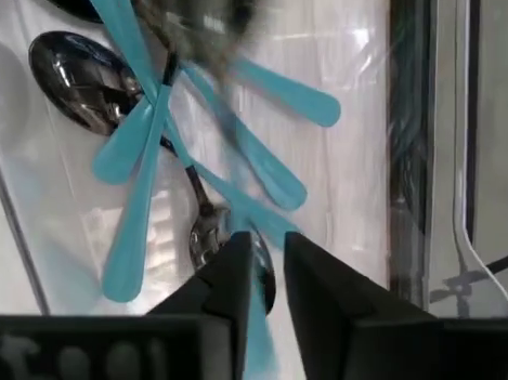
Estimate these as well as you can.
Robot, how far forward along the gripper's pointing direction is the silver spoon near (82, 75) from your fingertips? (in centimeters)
6.2 centimeters

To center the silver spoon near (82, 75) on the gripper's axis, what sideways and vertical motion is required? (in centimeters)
7.5 centimeters left / 4.8 centimeters up

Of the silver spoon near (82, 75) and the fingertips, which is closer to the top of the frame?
the silver spoon near (82, 75)

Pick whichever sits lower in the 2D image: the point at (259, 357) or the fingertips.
the point at (259, 357)

